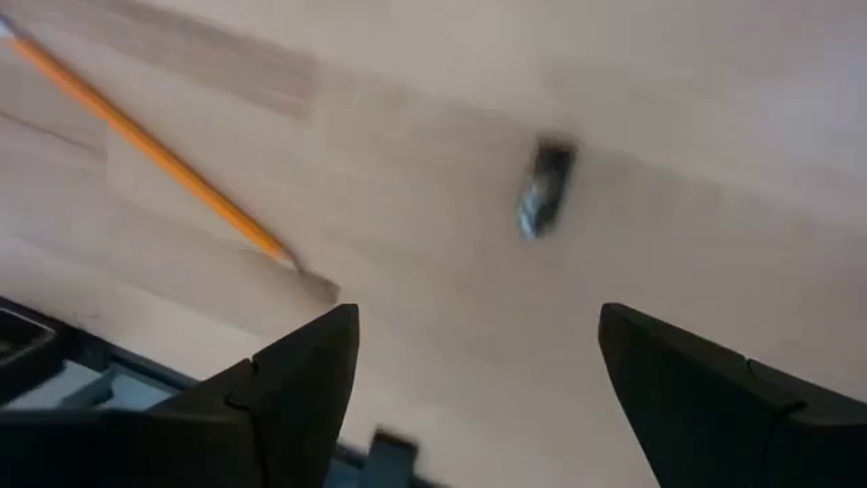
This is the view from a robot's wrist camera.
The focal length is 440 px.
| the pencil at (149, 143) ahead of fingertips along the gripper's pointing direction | 11 cm |
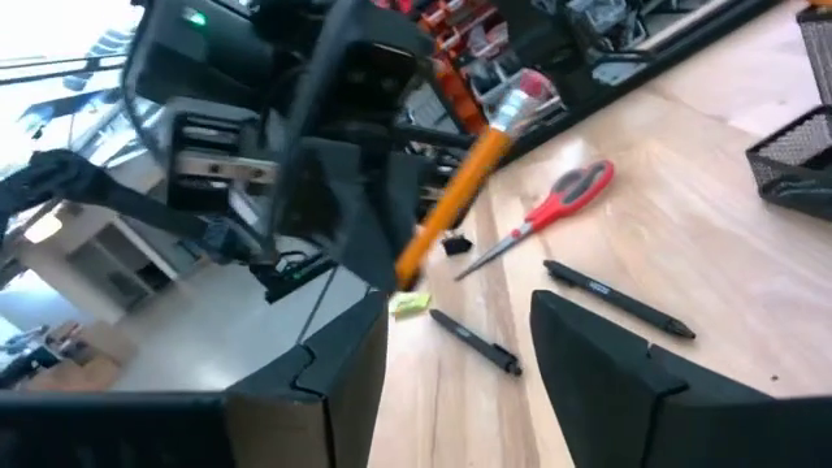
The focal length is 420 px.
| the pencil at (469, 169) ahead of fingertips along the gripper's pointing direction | 5 cm |
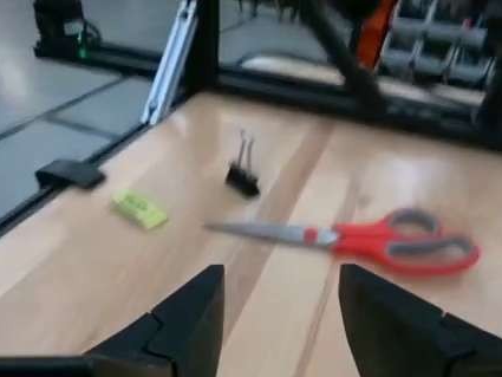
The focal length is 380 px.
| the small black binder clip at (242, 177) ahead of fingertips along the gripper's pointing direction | 22 cm |
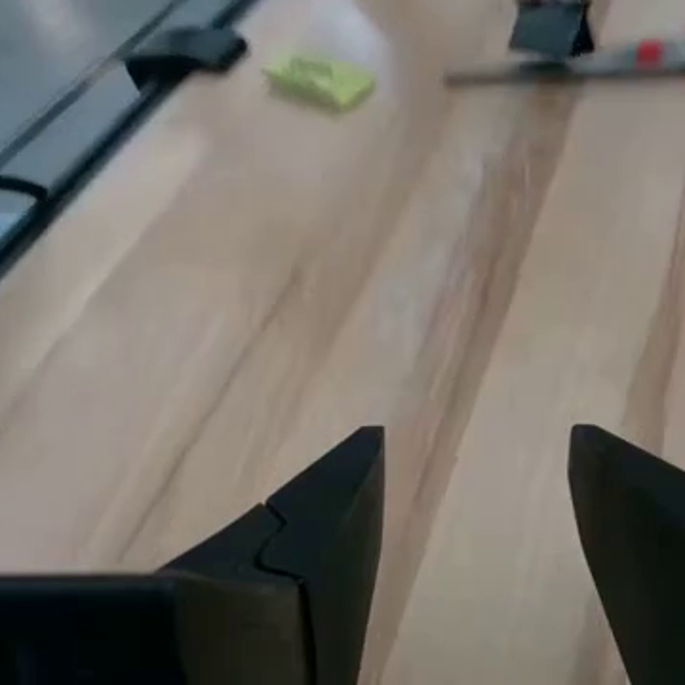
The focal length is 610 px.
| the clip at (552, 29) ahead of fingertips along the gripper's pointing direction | 17 cm |
